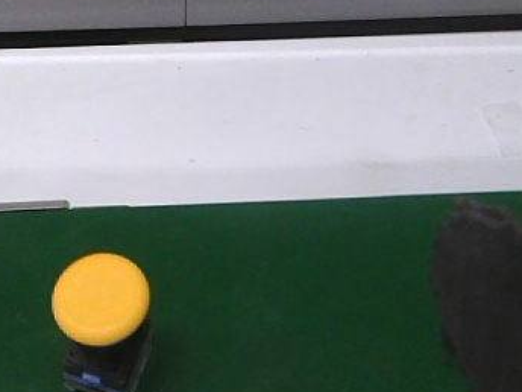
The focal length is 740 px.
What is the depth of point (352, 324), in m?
0.360
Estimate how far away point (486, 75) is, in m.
0.558
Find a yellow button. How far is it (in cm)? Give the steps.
Pixel: (102, 295)
Opposite edges: (52, 299), (149, 299)
Apparent size = 149 - 52 = 97 px
Physical size: about 3.8 cm
Distance from the camera = focal length * physical size / apparent size = 740 * 3.8 / 97 = 29.0 cm
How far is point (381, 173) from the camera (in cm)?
49.8
